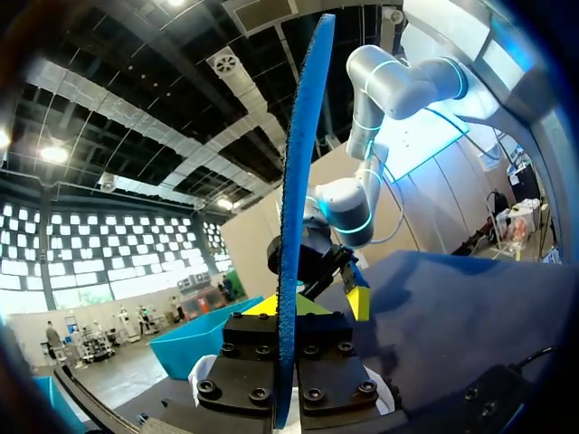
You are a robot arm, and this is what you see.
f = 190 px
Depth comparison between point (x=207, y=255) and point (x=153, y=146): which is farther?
Point (x=207, y=255)
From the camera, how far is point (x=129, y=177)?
Approx. 5.18 metres
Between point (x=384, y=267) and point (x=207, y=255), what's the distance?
Approx. 8.22 metres
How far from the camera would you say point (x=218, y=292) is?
Approx. 3.90 metres
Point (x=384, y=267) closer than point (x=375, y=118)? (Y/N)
N
